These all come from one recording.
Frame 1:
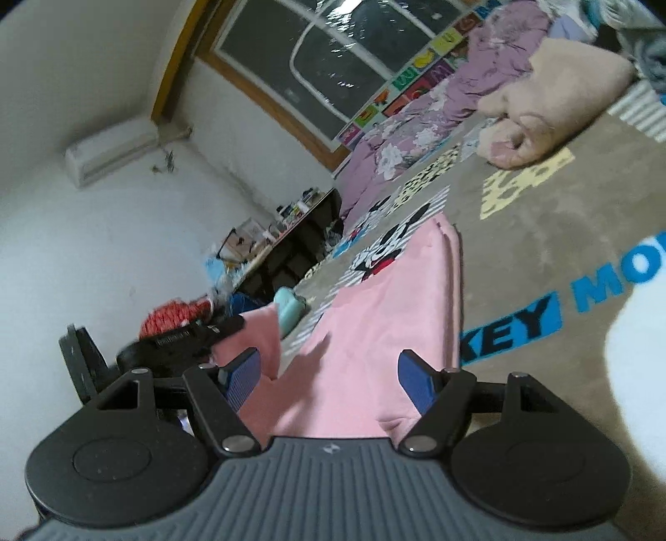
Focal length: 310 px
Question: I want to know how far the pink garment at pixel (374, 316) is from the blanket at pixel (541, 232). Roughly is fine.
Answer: 0.19 m

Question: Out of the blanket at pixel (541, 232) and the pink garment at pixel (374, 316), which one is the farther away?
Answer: the pink garment

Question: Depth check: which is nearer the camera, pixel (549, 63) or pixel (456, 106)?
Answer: pixel (549, 63)

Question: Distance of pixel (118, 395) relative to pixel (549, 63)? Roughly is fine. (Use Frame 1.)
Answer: 0.59 m

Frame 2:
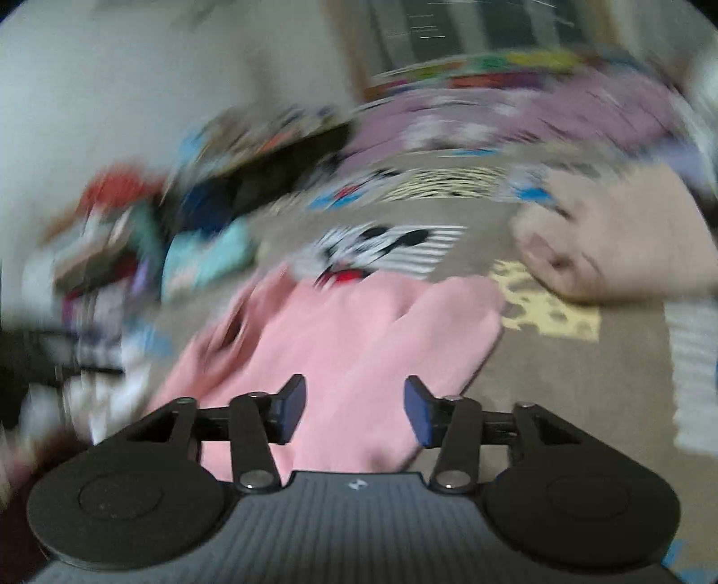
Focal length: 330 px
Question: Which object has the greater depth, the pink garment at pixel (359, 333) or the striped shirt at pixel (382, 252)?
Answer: the striped shirt

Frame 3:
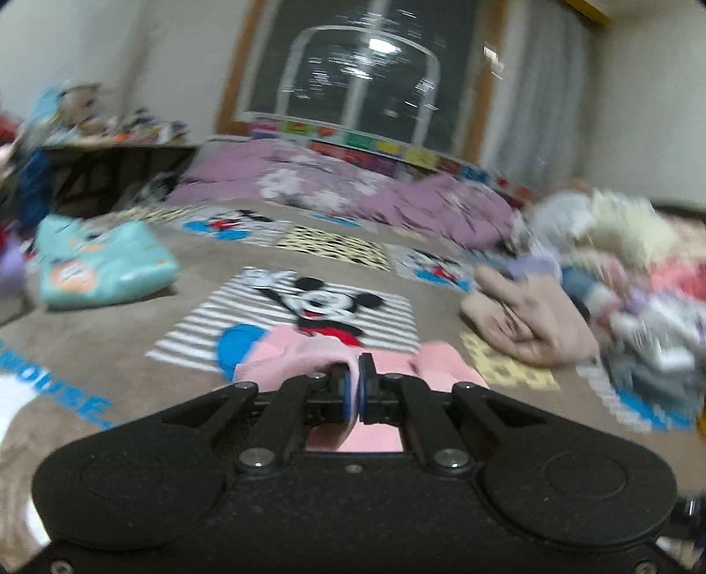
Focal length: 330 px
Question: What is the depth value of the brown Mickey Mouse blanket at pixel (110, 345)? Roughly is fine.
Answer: 0.27 m

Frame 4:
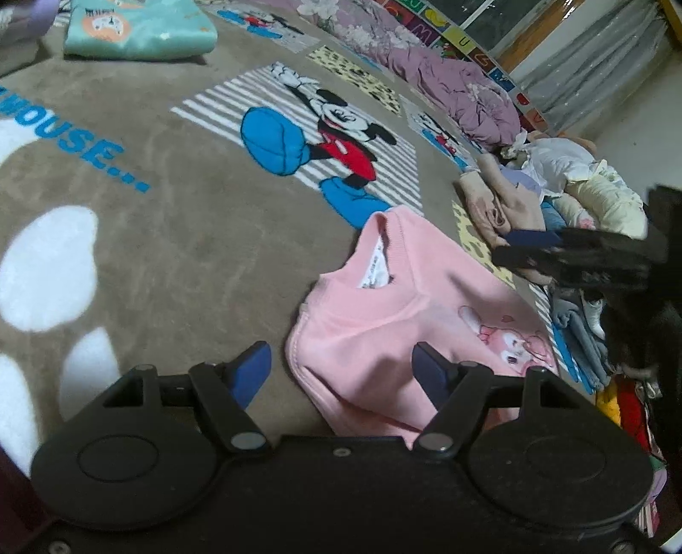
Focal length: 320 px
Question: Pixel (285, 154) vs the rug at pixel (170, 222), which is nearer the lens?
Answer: the rug at pixel (170, 222)

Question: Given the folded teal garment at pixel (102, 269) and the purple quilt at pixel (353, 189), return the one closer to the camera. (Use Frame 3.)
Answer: the folded teal garment

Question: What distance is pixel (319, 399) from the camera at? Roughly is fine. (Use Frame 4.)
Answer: 0.16 m

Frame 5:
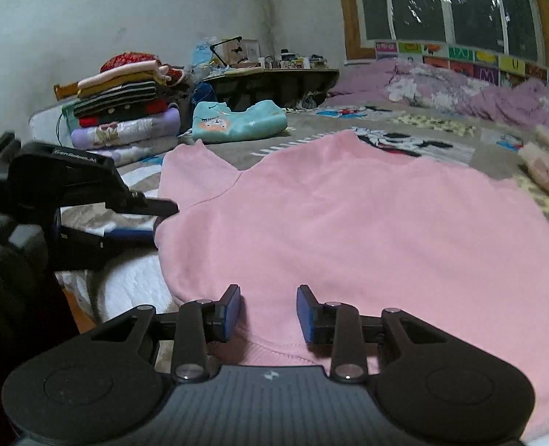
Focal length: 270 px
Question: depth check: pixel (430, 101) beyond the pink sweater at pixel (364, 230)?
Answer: yes

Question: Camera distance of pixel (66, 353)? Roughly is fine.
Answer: 0.05 m

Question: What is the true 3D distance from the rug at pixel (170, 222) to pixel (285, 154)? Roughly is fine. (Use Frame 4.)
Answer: 0.15 m

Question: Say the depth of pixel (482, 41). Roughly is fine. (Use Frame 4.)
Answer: 1.29 m

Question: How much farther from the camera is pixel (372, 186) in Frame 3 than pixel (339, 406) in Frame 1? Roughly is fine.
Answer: 1.26 m

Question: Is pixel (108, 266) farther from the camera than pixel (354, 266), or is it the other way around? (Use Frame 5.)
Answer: pixel (108, 266)

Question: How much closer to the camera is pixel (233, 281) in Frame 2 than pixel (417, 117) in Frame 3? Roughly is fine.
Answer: 1.02 m

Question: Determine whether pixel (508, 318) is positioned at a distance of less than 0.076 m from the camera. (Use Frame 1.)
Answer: no

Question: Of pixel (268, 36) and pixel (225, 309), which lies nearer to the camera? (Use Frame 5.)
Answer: pixel (225, 309)

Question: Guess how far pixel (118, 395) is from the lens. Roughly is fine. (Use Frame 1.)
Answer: 0.07 m

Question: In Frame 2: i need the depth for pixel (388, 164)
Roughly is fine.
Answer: 1.20 m

